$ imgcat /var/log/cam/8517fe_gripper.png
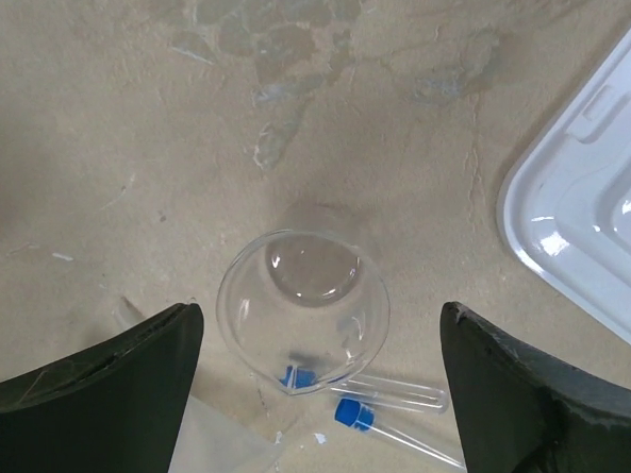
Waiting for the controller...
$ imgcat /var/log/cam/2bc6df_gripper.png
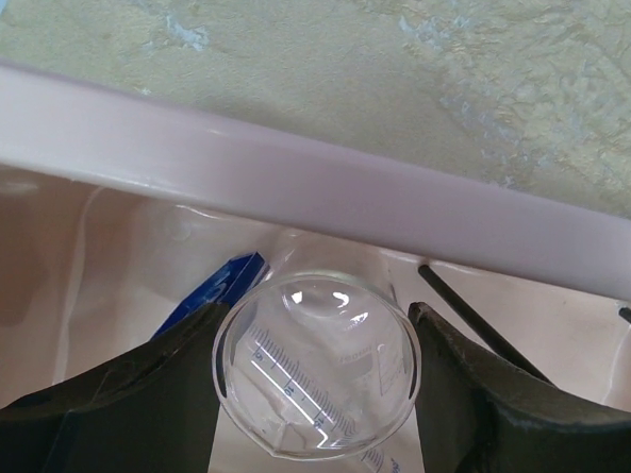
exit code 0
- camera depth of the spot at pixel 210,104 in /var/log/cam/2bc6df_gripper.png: 7.7 inches
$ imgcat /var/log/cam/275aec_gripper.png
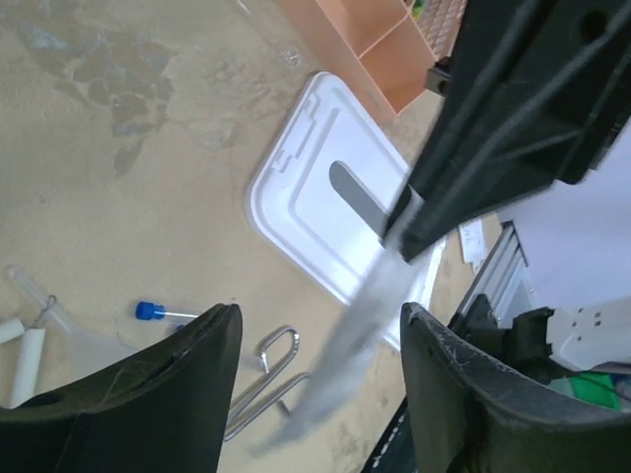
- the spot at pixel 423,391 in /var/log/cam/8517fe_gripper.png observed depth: 9.0 inches
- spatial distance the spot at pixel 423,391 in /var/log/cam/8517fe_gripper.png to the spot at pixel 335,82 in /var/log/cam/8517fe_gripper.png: 6.2 inches
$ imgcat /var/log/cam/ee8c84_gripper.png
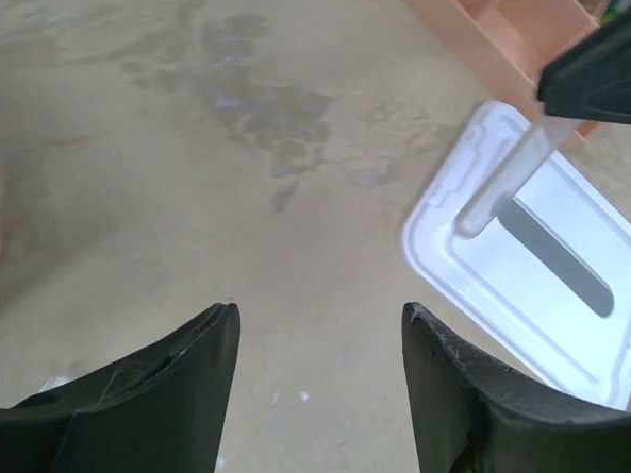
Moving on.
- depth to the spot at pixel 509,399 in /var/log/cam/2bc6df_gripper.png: 2.8 inches
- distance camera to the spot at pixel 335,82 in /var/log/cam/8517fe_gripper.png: 8.0 inches
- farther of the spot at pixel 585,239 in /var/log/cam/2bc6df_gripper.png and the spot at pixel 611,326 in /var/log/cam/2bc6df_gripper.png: the spot at pixel 611,326 in /var/log/cam/2bc6df_gripper.png
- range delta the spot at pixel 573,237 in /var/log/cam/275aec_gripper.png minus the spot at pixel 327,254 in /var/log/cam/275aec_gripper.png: 12.6 inches
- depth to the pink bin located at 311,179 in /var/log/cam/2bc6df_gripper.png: 2.3 inches
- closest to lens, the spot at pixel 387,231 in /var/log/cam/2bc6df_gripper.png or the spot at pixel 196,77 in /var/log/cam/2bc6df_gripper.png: the spot at pixel 387,231 in /var/log/cam/2bc6df_gripper.png
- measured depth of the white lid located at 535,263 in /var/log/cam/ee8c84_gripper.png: 16.8 inches
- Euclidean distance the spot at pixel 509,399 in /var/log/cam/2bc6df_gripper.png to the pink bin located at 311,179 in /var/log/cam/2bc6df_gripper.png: 1.9 inches
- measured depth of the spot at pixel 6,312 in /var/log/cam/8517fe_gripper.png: 9.2 inches
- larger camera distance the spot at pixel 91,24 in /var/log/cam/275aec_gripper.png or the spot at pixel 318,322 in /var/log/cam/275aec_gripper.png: the spot at pixel 318,322 in /var/log/cam/275aec_gripper.png
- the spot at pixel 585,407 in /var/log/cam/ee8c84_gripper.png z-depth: 2.6 inches
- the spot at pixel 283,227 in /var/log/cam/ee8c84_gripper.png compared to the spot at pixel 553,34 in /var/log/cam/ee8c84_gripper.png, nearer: the spot at pixel 283,227 in /var/log/cam/ee8c84_gripper.png
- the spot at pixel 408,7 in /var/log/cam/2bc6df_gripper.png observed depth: 7.6 inches
